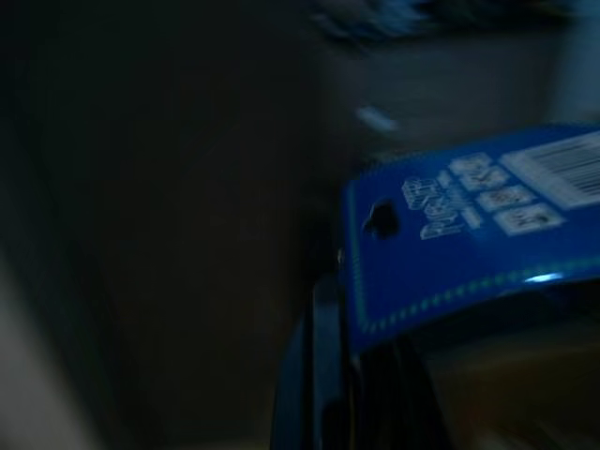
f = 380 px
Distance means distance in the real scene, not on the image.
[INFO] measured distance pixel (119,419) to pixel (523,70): 1228 mm
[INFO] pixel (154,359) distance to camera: 845 mm
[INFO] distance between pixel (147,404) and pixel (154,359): 144 mm
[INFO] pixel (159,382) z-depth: 875 mm
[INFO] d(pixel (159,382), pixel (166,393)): 35 mm
